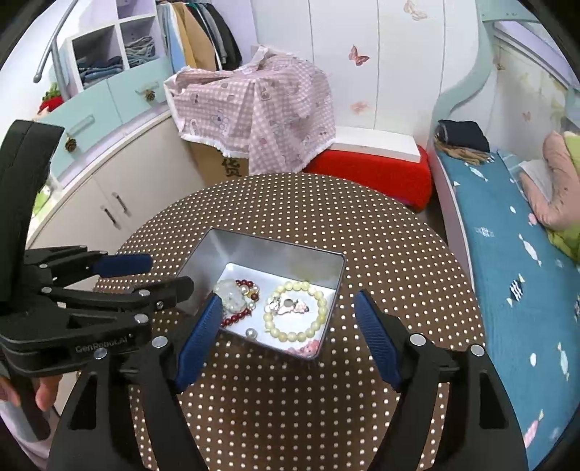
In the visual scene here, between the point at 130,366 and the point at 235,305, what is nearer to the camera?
the point at 130,366

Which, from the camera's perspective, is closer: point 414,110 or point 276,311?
point 276,311

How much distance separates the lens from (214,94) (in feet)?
2.299

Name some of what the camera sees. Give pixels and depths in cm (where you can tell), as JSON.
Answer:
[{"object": "loose pearl", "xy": [250, 333]}, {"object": "dark red bead bracelet", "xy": [236, 319]}, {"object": "pale jade pendant", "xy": [232, 295], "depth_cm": 24.2}, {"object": "cream bead bracelet", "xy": [270, 322]}, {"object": "open silver tin", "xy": [272, 241], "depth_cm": 20.9}, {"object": "round brown polka-dot table", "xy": [398, 253], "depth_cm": 26.1}]

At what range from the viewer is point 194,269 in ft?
0.711

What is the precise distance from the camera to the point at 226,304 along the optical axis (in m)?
0.237

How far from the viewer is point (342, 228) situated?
0.984 feet

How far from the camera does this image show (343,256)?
18.7 centimetres

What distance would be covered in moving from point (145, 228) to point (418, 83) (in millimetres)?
1516

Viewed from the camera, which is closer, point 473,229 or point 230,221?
point 230,221

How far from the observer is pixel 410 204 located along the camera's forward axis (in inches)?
47.64

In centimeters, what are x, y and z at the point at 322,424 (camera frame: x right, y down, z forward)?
(3.2, 16.4, 14.9)

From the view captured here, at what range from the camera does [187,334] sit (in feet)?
0.257

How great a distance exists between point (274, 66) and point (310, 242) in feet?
3.897

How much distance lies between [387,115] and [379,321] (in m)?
1.503

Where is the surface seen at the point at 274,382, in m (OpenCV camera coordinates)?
(-0.011, 0.134, 0.182)

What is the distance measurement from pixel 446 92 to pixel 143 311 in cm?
160.1

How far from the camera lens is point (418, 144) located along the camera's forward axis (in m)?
1.222
